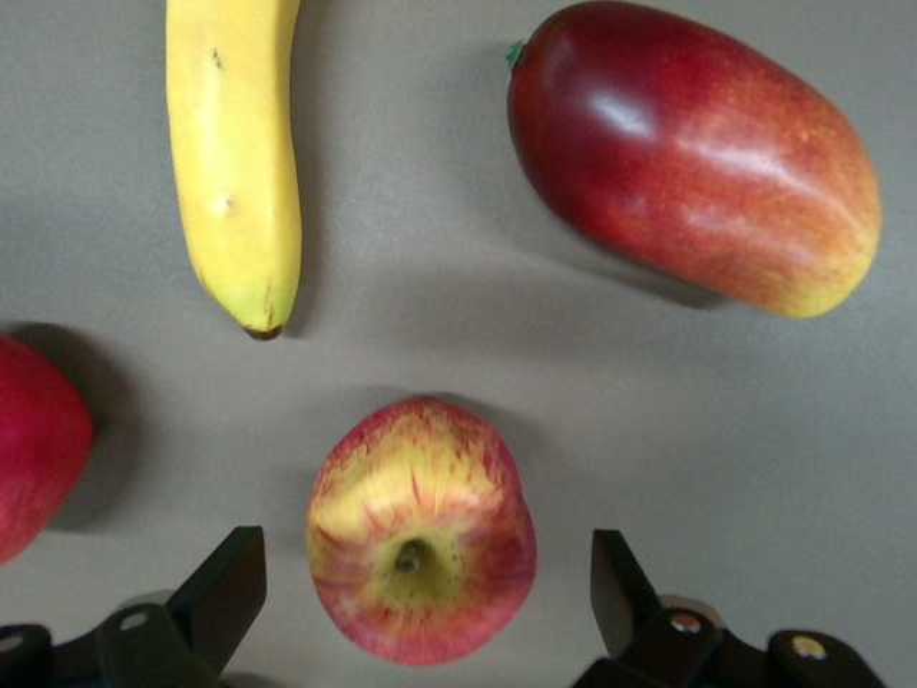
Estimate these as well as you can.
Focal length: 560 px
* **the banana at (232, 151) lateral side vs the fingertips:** left
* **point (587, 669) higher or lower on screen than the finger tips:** lower
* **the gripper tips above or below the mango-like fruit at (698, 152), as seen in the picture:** below
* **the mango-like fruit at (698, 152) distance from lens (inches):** 5.6
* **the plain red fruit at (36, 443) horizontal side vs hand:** left
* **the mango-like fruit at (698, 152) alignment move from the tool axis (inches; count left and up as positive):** [-2.8, 4.5]
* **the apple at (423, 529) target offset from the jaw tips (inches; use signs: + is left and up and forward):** [0.0, 0.6, -0.6]
